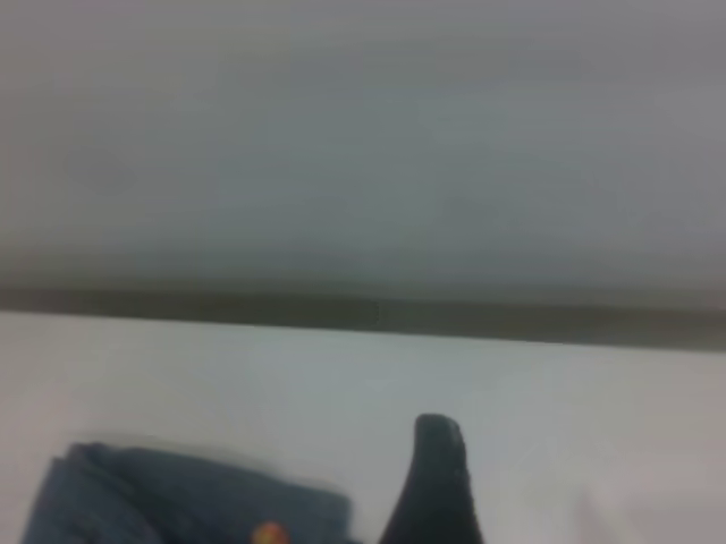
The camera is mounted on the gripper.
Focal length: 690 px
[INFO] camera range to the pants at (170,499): 57.7 cm
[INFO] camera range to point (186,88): 46.8 cm
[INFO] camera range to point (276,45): 42.3 cm
